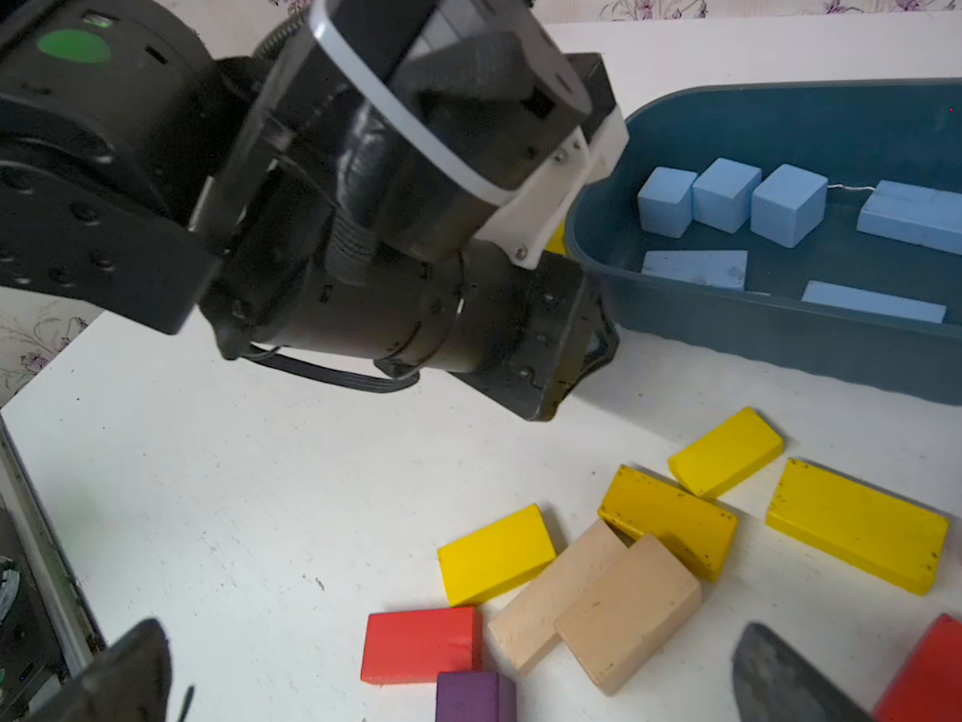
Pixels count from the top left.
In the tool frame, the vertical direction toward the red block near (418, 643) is down.
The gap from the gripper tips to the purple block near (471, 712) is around 17 cm.
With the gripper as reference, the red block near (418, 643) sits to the left.
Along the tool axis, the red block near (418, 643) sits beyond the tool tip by 12 cm.
